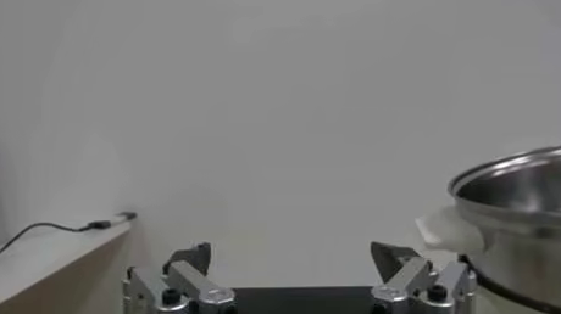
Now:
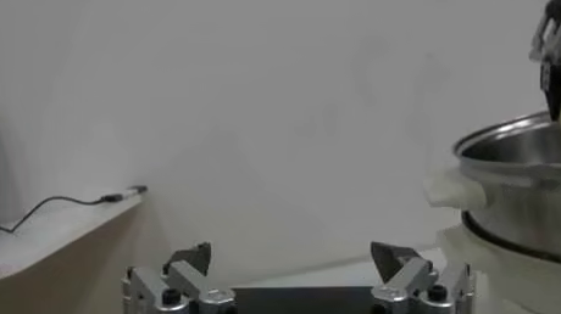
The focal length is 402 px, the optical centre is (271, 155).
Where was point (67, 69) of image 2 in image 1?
[60, 92]
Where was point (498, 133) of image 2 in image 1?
[495, 169]
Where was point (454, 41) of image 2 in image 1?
[450, 74]
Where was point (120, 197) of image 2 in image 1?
[108, 224]
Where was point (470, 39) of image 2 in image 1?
[465, 72]
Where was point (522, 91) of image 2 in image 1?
[518, 125]
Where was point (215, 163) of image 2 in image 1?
[207, 191]
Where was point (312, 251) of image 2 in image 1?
[305, 283]
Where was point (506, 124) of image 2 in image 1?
[504, 161]
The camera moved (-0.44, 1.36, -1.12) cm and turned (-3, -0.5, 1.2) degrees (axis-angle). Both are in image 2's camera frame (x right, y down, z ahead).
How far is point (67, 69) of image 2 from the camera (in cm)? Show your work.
In image 1: (60, 92)
Lens distortion: small
Without the rotation = (60, 92) rotated by (3, 0.5, -1.2) degrees = (61, 75)
Shift in x = 61 - 67 = -6 px, too small to triangulate
Depth ~ 74.6 cm
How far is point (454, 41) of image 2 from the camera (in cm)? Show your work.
In image 1: (450, 74)
Lens distortion: small
Without the rotation = (450, 74) rotated by (3, 0.5, -1.2) degrees = (454, 48)
Shift in y = 48 - 41 = 7 px, too small to triangulate
Depth ~ 65.0 cm
